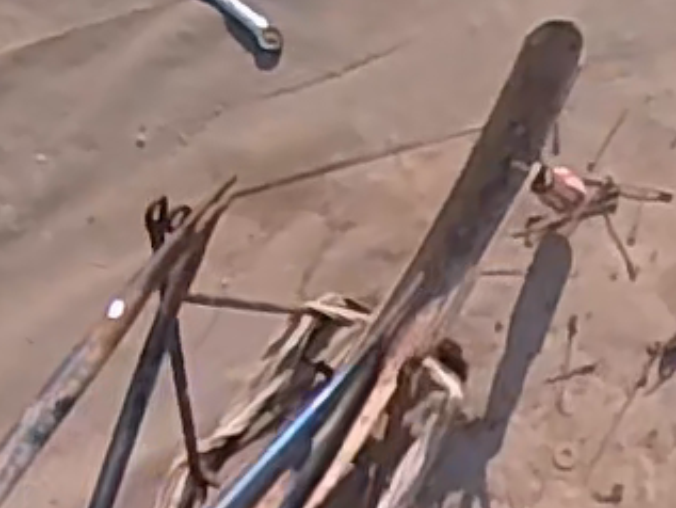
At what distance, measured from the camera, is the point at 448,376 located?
1.013 meters

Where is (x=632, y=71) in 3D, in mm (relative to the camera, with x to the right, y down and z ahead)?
(264, -163, 1122)

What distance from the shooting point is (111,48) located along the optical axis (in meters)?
1.150

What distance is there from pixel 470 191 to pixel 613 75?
224 mm

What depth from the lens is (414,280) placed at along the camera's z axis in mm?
1000

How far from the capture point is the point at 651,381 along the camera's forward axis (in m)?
1.054

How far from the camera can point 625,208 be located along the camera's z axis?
3.595ft

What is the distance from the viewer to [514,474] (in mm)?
1038

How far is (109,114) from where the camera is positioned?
1142 mm

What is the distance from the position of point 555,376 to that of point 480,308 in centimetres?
8.6

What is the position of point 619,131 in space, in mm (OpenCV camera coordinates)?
(251, -109, 1113)

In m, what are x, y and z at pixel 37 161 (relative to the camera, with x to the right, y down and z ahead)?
(-0.263, -0.081, 1.130)

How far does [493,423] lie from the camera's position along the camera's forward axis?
3.469 feet

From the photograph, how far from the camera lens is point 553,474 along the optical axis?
1037 millimetres
